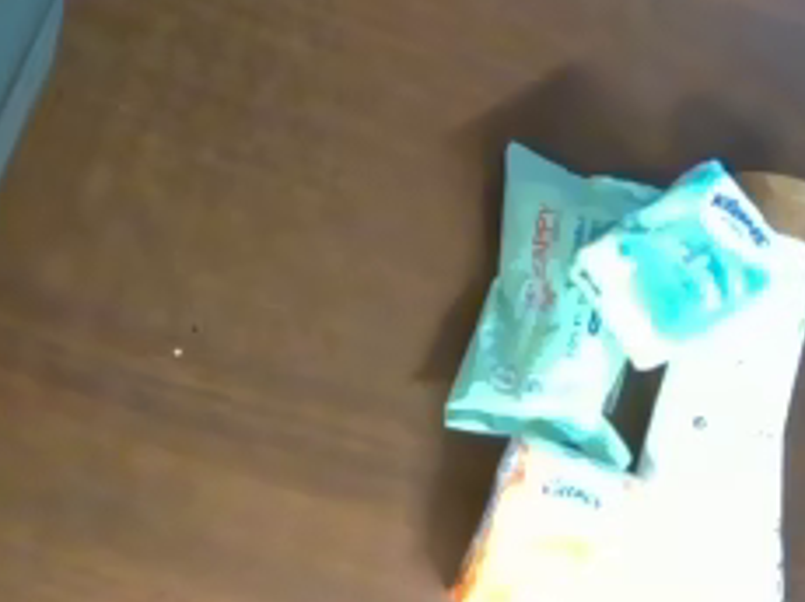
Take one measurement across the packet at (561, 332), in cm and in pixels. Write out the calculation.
Real size: about 11.3 cm
Edges: (536, 437), (598, 179)
Size in the image = sqrt((598 - 536)^2 + (437 - 179)^2) = 265 px
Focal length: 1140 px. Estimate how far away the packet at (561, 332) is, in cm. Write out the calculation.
Depth = focal length * real size / size in the image = 1140 * 11.3 / 265 = 48.6 cm
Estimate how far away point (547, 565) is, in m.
0.447
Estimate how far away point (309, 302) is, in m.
0.487
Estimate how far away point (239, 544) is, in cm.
46.0
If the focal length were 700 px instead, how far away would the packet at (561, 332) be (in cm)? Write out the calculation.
Depth = focal length * real size / size in the image = 700 * 11.3 / 265 = 29.8 cm
